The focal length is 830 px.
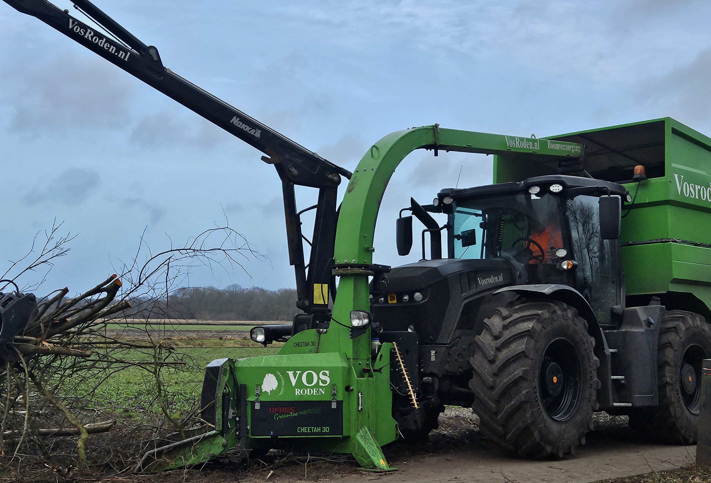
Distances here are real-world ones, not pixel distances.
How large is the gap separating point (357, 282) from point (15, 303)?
298 centimetres

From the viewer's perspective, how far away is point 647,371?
30.1ft

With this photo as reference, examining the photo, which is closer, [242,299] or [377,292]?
[377,292]

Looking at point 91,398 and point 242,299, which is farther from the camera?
point 242,299

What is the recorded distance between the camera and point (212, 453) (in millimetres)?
7058

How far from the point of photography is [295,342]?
7.95 meters

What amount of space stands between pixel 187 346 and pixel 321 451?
5.75 ft

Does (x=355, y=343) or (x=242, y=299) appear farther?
(x=242, y=299)

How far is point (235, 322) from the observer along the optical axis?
107 feet

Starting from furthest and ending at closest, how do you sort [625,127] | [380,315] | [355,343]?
[625,127], [380,315], [355,343]

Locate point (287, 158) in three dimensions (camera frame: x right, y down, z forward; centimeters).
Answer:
(-70, -86, 865)

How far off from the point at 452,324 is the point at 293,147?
2.45m

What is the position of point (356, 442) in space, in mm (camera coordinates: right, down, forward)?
(6, 1709, 7053)

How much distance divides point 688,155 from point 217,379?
6.70m

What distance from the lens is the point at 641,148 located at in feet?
35.6

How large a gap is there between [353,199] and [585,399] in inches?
118

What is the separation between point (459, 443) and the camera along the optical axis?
9.29m

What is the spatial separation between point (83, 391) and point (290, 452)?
2173 mm

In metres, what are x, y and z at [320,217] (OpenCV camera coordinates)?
(-0.37, -0.26, 8.86)

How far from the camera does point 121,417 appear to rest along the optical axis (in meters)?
8.01

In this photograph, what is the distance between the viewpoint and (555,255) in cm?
898

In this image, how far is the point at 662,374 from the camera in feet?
31.1

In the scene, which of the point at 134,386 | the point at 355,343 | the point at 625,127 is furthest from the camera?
the point at 134,386
